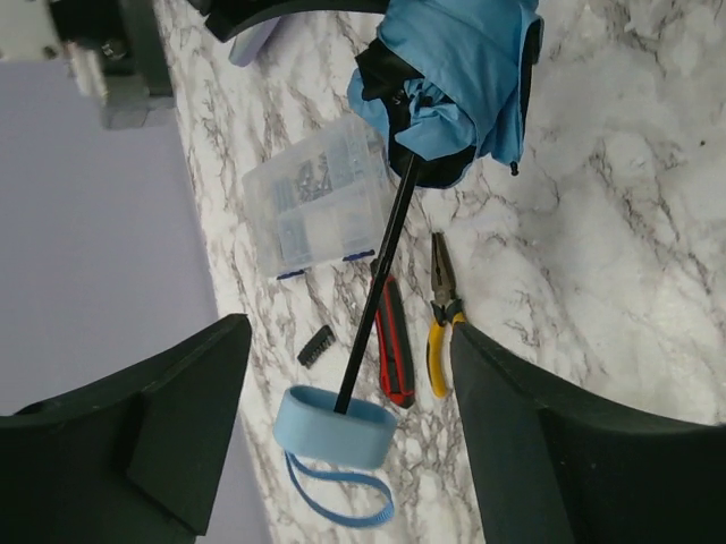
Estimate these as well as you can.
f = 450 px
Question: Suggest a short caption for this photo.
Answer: Robot grippers with a blue umbrella

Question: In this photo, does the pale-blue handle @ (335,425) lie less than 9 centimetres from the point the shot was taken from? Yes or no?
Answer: no

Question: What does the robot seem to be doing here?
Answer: It seems to be handling a light-blue folding umbrella above a marbled tabletop.

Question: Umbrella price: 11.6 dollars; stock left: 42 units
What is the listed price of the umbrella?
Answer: 11.6 dollars

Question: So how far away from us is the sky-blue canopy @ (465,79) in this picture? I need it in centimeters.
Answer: 18.7 centimetres

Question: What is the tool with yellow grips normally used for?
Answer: Gripping and bending wire

